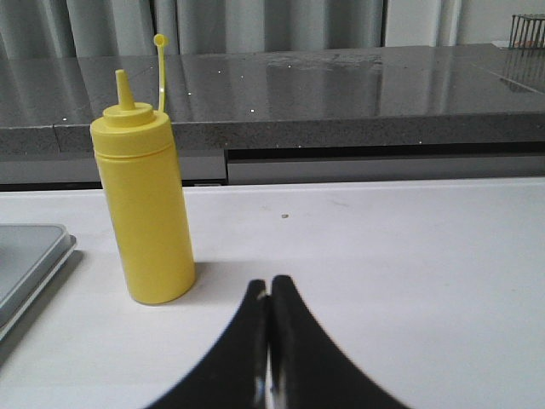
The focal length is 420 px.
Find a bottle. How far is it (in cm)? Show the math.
Pixel: (146, 209)
Edge pixels: (100, 176), (179, 167)
Size in the image = √((179 - 100)² + (176 - 167)²) = 80 px
Real size ≈ 6.2 cm
Distance from the camera = focal length · real size / size in the image = 420 · 6.2 / 80 = 32.5 cm
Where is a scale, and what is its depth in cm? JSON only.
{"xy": [30, 256], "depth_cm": 39.3}
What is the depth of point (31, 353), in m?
0.34
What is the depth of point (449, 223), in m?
0.48
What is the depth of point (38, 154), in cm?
59.7
